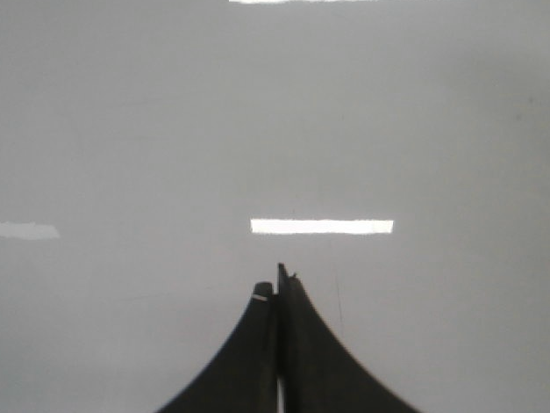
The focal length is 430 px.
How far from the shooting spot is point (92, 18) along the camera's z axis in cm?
40.6

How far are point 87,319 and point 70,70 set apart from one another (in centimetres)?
22.6

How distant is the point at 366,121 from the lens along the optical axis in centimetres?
38.7

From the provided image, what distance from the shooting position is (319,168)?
1.256 feet

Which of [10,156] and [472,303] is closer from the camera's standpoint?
[472,303]

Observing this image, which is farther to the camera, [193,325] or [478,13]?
[478,13]

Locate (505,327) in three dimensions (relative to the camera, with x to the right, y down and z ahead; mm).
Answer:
(189, 99, 361)

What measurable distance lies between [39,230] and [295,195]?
8.93 inches

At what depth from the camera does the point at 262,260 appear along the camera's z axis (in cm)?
37.4

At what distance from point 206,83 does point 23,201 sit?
194 mm

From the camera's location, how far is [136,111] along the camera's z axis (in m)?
0.394

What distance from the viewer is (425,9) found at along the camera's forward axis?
1.304 feet

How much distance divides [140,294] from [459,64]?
0.347 metres

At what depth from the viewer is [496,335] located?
361 mm

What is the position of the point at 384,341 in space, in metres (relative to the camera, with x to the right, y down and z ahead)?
(0.090, 0.111, 0.362)

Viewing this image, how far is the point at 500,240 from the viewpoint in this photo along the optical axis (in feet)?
1.217

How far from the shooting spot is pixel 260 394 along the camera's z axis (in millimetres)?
67

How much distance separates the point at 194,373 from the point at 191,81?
0.836 ft

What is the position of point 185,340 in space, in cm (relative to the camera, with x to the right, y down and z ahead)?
(-7.5, 11.2, 36.6)

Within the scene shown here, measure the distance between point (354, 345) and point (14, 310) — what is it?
0.949 ft
